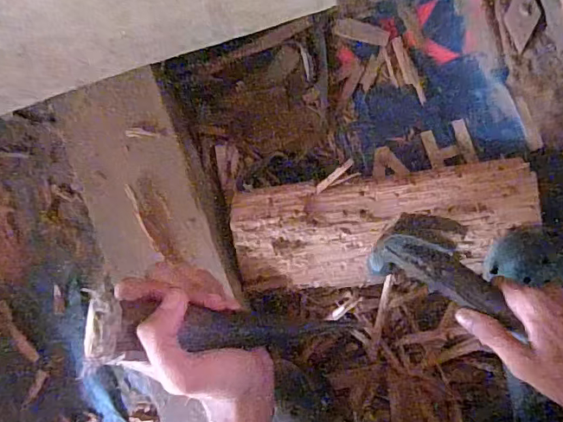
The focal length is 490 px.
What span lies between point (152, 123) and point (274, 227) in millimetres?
161

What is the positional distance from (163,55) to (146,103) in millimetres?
50

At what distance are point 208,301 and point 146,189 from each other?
0.214 m

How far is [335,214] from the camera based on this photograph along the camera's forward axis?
1.563ft

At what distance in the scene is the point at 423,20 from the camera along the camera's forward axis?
52.3 centimetres

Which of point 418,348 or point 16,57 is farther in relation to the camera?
point 418,348

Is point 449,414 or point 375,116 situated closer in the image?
point 449,414

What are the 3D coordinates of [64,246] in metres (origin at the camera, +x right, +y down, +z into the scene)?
(-0.241, 0.039, 0.559)

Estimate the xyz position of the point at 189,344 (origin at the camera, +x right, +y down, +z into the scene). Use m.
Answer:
(-0.053, 0.078, 0.289)

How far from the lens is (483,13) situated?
0.504 meters

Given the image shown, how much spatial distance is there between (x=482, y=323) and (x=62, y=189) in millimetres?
454

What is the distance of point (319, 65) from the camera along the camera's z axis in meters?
0.540

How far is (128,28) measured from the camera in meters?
0.437

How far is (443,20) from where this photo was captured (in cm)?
51.7

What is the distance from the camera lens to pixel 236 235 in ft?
1.619

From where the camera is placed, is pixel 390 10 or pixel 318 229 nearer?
pixel 318 229

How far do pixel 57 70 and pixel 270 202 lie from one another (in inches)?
9.10

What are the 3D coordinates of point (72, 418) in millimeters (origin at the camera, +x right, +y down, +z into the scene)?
(-231, 229, 556)

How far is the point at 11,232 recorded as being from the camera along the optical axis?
0.568 metres

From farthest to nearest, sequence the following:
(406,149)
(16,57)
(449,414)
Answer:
(406,149)
(449,414)
(16,57)

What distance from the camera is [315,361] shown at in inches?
19.50

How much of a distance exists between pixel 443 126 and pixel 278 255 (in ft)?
0.738

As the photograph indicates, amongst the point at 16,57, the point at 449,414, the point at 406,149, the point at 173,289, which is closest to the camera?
the point at 173,289
